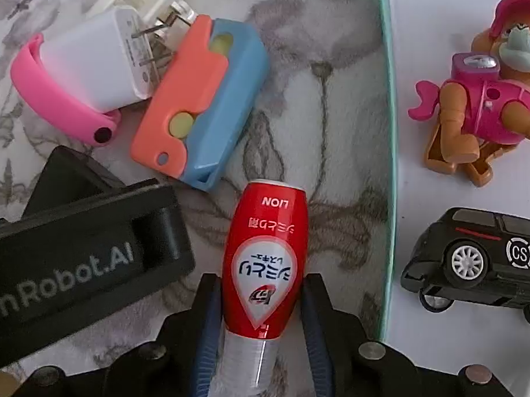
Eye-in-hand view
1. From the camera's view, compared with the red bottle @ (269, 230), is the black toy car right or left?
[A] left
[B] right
[B]
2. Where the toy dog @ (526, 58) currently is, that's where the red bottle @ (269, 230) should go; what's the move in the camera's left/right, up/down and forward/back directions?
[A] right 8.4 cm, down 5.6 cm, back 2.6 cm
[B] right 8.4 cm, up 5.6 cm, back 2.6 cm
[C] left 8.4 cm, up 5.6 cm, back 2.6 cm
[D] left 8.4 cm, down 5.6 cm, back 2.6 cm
[B]
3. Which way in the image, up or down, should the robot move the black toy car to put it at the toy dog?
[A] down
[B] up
[B]
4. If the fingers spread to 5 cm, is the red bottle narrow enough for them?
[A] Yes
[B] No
[A]
